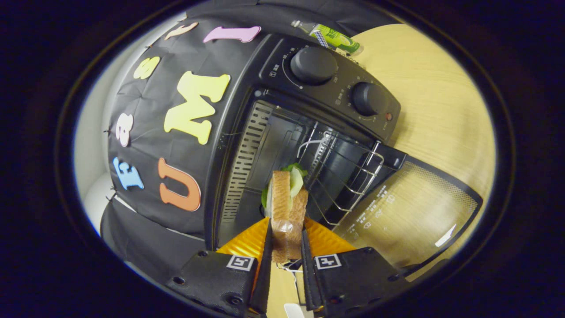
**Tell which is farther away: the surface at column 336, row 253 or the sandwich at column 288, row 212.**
sandwich at column 288, row 212

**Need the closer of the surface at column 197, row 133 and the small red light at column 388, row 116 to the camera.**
small red light at column 388, row 116

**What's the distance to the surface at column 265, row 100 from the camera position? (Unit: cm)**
9.9

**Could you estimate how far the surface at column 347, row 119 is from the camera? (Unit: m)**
0.111

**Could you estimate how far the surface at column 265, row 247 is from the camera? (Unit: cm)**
8.5

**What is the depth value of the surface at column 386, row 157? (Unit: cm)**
12.0

